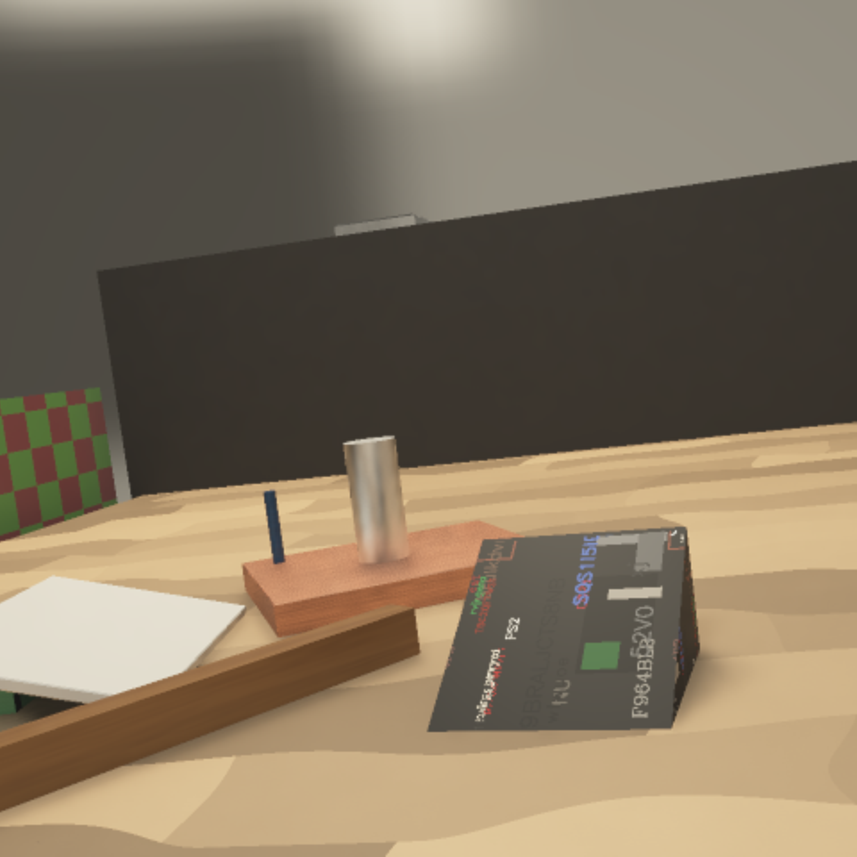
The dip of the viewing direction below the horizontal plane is 4°.
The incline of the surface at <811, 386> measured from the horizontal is 90°.
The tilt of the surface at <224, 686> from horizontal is 90°.
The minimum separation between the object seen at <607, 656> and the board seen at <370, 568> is 84 mm.
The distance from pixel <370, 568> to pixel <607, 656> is 183 mm.
